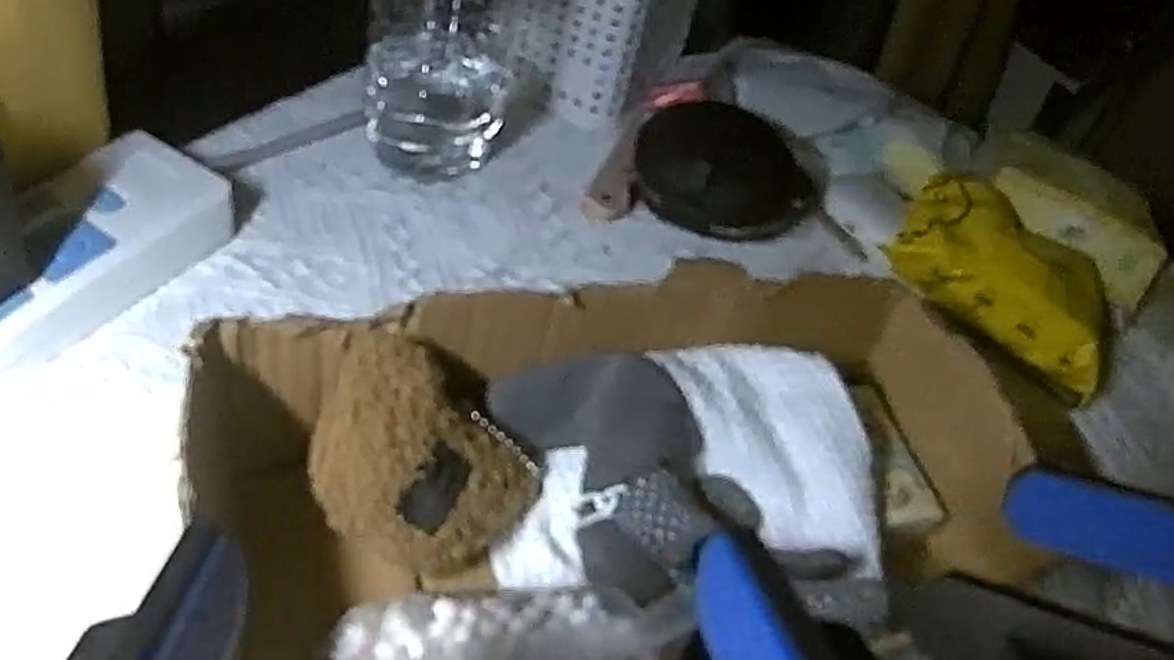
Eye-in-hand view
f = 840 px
> Would the cardboard box near (259, 381) sit on the left once the photo is rotated through 180 degrees?
1: no
2: yes
1
> Suppose the lens faces north horizontally: is the cardboard box near (259, 381) more to the west or east of the image centre?
1: east
2: west
2
